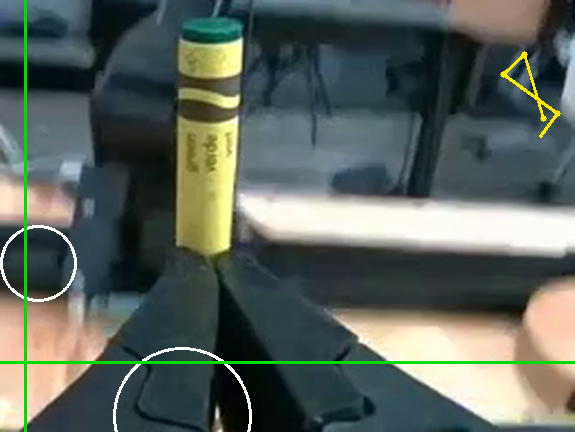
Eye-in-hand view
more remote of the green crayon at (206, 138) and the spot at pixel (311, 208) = spot at pixel (311, 208)
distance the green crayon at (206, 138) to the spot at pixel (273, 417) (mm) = 40
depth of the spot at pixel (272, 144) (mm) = 3168
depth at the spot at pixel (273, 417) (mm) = 75
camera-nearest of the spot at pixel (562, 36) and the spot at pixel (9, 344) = spot at pixel (9, 344)
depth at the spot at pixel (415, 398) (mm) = 68
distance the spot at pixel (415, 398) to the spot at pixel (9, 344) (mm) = 389
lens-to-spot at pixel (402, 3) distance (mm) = 893
